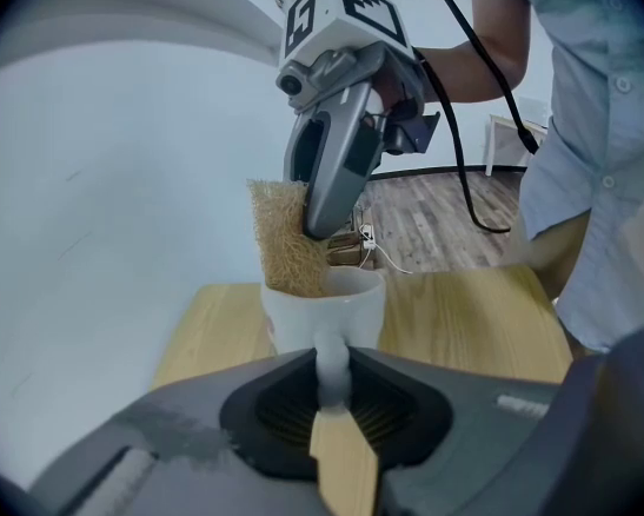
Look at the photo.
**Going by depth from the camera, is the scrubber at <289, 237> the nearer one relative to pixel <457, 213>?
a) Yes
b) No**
a) Yes

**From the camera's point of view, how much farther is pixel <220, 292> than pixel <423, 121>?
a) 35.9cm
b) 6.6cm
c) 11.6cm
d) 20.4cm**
d) 20.4cm

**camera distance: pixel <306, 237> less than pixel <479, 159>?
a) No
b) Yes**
b) Yes

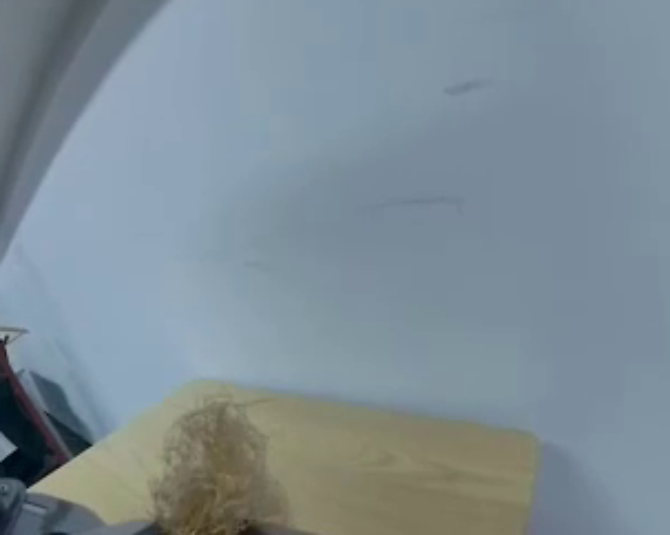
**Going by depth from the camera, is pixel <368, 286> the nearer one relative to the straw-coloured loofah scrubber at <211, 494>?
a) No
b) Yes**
a) No

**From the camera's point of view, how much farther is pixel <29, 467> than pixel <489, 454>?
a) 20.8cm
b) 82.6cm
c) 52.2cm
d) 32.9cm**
c) 52.2cm

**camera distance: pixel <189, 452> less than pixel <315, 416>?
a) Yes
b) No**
a) Yes

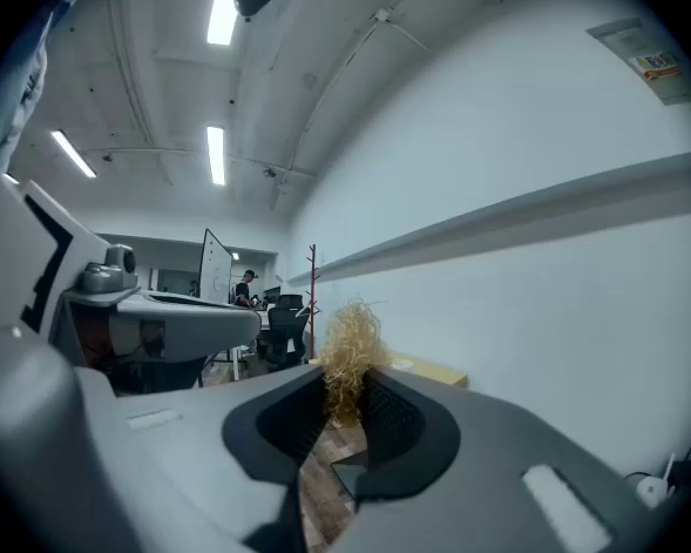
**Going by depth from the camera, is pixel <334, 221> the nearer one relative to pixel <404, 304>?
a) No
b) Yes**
a) No

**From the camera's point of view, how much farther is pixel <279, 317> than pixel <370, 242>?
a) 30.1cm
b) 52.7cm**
b) 52.7cm

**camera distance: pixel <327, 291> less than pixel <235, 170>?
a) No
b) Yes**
b) Yes

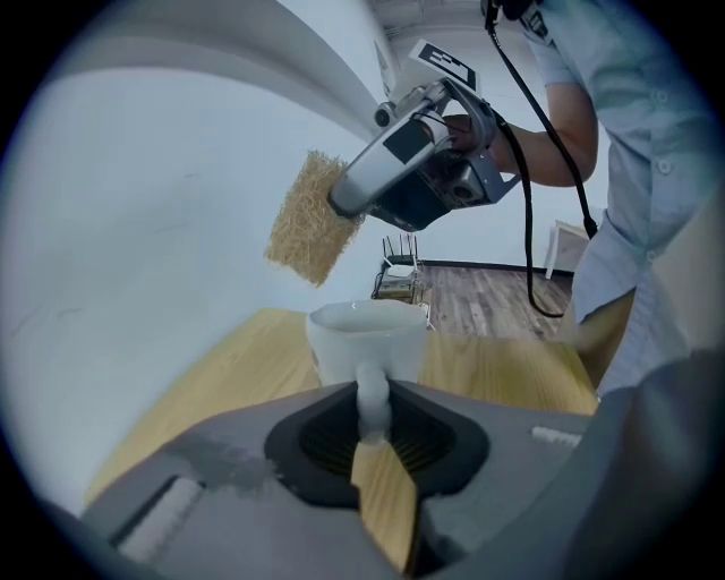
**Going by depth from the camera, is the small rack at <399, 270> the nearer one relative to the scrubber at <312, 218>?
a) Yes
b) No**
b) No

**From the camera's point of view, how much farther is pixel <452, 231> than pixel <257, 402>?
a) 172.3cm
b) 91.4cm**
a) 172.3cm

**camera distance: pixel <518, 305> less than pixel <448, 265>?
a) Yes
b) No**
a) Yes

